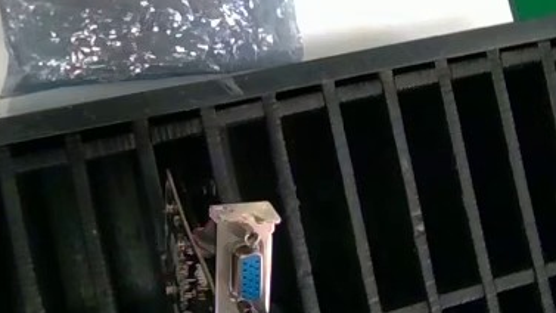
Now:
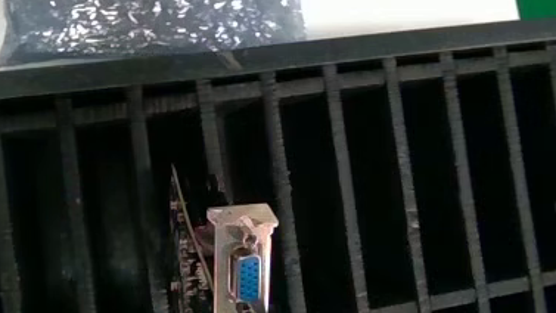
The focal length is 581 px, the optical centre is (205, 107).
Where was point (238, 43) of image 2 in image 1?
[236, 58]
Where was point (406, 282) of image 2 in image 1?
[416, 284]
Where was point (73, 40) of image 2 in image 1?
[75, 68]
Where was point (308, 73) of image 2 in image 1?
[308, 90]
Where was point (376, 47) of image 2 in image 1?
[372, 61]
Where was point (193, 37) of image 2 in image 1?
[193, 56]
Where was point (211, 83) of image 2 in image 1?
[215, 108]
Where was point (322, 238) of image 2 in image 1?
[332, 247]
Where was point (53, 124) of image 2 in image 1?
[65, 160]
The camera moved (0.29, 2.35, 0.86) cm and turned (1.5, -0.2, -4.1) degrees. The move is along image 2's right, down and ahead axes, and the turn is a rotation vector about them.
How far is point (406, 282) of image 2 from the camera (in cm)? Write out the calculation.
Match in image 1: (416, 284)
Lens distortion: small
Without the rotation = (416, 284) rotated by (-1.5, 0.2, 4.1) degrees = (406, 316)
Shift in y = 316 - 282 = 34 px
Pixels from centre = 316 - 107 = 209 px
Depth = (focal length * move down - pixels from centre * move ahead) / shift = (581 * 2.35 - 209 * 0.86) / 34 = (1365.35 - 179.74) / 34 = 1185.61 / 34 = 34.9 cm
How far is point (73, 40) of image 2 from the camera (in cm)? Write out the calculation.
Match in image 1: (75, 68)
Lens distortion: small
Without the rotation = (75, 68) rotated by (-1.5, 0.2, 4.1) degrees = (80, 74)
Shift in y = 74 - 40 = 34 px
Pixels from centre = 74 - 107 = -33 px
Depth = (focal length * move down - pixels from centre * move ahead) / shift = (581 * 2.35 - (-33) * 0.86) / 34 = (1365.35 - (-28.38)) / 34 = 1393.73 / 34 = 41.0 cm
